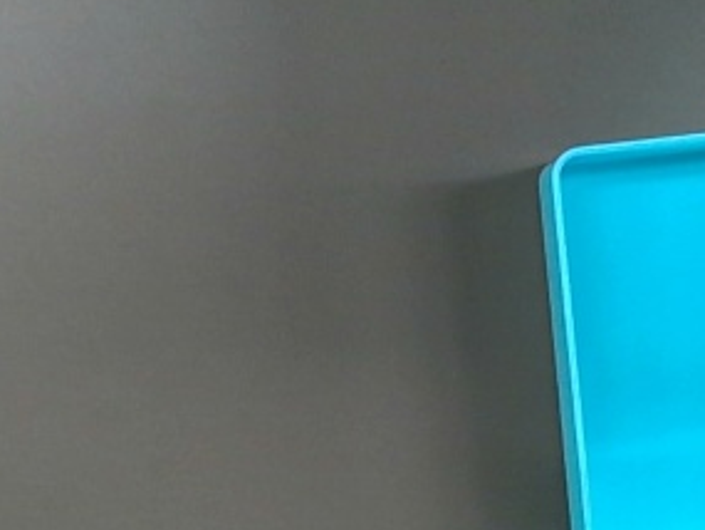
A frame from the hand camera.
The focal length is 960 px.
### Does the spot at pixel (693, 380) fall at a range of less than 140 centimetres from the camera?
Yes.

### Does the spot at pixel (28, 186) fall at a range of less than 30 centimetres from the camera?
No.

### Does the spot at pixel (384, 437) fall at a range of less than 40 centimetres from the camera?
No.

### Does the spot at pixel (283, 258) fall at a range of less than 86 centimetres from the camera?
Yes.

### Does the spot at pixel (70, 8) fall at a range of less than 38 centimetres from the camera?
No.

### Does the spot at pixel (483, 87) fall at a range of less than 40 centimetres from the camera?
No.

